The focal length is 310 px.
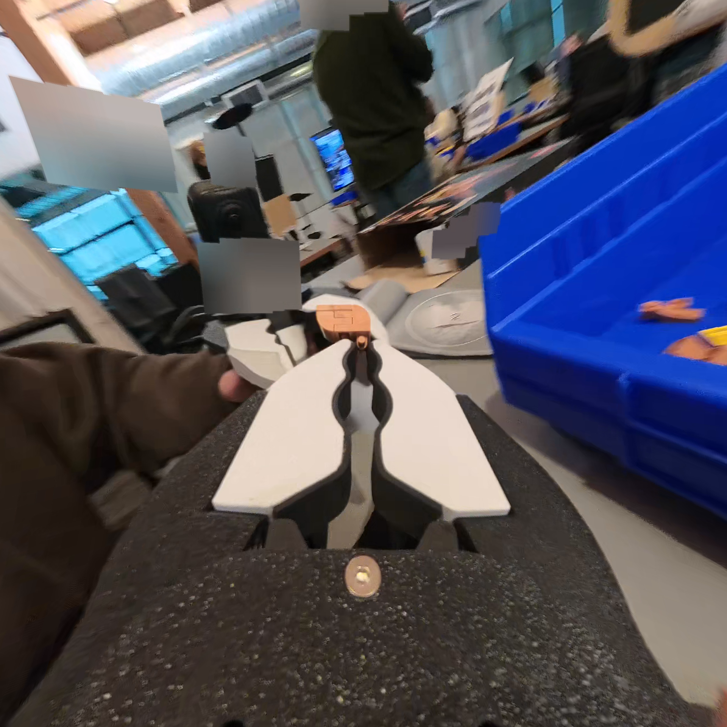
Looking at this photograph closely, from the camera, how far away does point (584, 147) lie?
3.170 m

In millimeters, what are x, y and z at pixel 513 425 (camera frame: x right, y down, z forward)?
(98, 40, 200)

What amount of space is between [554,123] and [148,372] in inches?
110.34

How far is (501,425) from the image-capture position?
204mm

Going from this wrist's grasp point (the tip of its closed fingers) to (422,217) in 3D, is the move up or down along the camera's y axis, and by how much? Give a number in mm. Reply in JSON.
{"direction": "up", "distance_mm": 211}

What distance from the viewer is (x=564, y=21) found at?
468.1cm

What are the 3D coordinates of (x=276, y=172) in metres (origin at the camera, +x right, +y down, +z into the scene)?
(-0.610, -1.341, 2.141)

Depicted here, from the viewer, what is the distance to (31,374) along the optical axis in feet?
0.939

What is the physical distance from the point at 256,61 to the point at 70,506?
5.799m

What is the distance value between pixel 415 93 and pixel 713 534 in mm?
1867

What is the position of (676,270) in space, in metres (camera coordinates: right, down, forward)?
(0.210, -0.062, 0.205)

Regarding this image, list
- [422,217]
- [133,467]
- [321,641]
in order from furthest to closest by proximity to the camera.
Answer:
[422,217]
[133,467]
[321,641]

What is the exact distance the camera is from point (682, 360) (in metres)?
0.101

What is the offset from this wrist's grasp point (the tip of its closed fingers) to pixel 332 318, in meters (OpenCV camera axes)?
(-0.013, -0.011, -0.008)

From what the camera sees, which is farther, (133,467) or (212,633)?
(133,467)

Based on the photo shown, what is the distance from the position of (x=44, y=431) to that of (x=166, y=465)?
110mm

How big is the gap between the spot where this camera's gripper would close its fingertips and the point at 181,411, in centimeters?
25.7

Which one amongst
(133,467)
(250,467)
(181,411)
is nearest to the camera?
(250,467)

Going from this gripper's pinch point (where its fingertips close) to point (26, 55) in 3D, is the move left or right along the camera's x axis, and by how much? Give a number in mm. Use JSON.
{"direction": "left", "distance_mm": 2158}

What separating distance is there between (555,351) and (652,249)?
132 mm

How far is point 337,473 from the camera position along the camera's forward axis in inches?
2.78

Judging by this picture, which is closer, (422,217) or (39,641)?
(39,641)

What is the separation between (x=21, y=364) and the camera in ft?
0.943

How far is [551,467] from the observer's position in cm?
16.8

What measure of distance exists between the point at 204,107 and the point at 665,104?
6576mm

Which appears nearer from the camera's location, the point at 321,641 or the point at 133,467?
the point at 321,641

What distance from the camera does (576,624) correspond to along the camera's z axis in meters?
0.045
